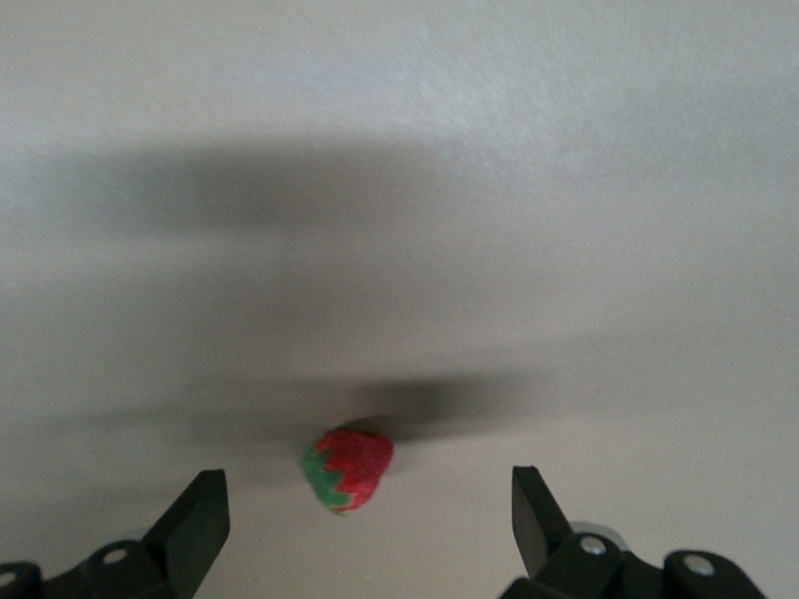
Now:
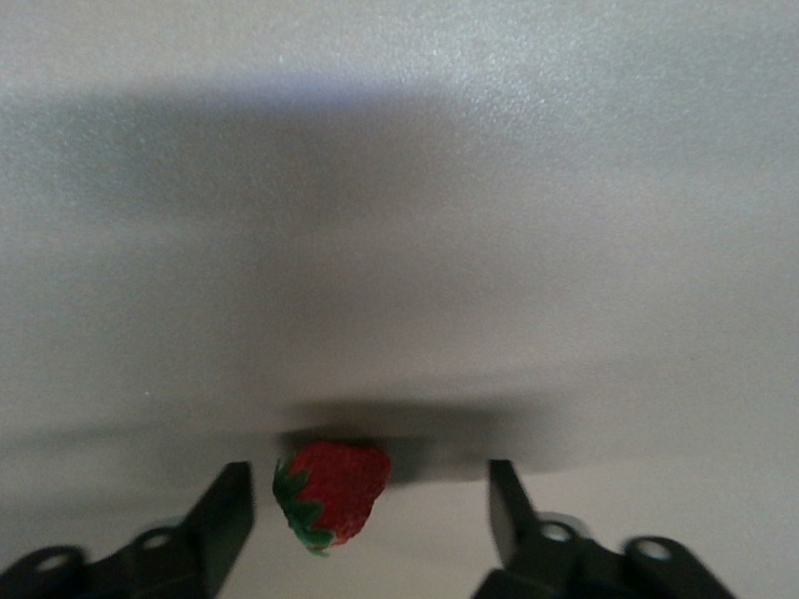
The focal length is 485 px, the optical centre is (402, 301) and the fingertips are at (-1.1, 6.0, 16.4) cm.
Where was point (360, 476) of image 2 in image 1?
[368, 455]
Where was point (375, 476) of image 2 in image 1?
[381, 455]
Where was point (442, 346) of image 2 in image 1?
[437, 329]
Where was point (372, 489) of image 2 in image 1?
[380, 465]
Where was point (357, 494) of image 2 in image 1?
[368, 469]
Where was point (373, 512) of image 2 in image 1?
[384, 480]
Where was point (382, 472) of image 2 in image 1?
[388, 452]
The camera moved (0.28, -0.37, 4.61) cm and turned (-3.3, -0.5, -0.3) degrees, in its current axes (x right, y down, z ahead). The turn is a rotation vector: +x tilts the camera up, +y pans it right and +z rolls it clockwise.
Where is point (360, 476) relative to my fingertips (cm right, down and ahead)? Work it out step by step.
In image 1: (368, 455)
Lens distortion: small
Corrected for the turn = (368, 455) rotated by (3.3, 0.5, 0.3) degrees = (372, 425)
Parallax in y = 425 − 476 = -51 px
Pixels from centre = 425 − 301 = 124 px
Depth = (focal length × move down − pixels from centre × move ahead) ÷ parallax = (485 × (-0.37) − 124 × 4.61) ÷ (-51) = (-179.45 − 571.64) ÷ (-51) = -751.09 ÷ (-51) = 14.7 cm
Right of the camera = (x − centre x) × depth ÷ focal length = (360 − 402) × 14.7 ÷ 485 = -1.3 cm
Down from the camera = (y − centre y) × depth ÷ focal length = (476 − 301) × 14.7 ÷ 485 = 5.3 cm
Offset = (right, down, depth) − fingertips = (-1.3, 5.3, 14.7) − (-1.1, 6.0, 16.4) = (-0.2, -0.7, -1.7) cm
Would the fingertips close on that exact spot? yes
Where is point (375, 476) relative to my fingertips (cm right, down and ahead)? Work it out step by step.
In image 1: (381, 455)
Lens distortion: small
Corrected for the turn = (381, 455) rotated by (3.3, 0.5, 0.3) degrees = (385, 425)
Parallax in y = 425 − 476 = -51 px
Pixels from centre = 425 − 301 = 124 px
Depth = (focal length × move down − pixels from centre × move ahead) ÷ parallax = (485 × (-0.37) − 124 × 4.61) ÷ (-51) = (-179.45 − 571.64) ÷ (-51) = -751.09 ÷ (-51) = 14.7 cm
Right of the camera = (x − centre x) × depth ÷ focal length = (375 − 402) × 14.7 ÷ 485 = -0.8 cm
Down from the camera = (y − centre y) × depth ÷ focal length = (476 − 301) × 14.7 ÷ 485 = 5.3 cm
Offset = (right, down, depth) − fingertips = (-0.8, 5.3, 14.7) − (-1.1, 6.0, 16.4) = (0.3, -0.7, -1.7) cm
Would the fingertips close on that exact spot? yes
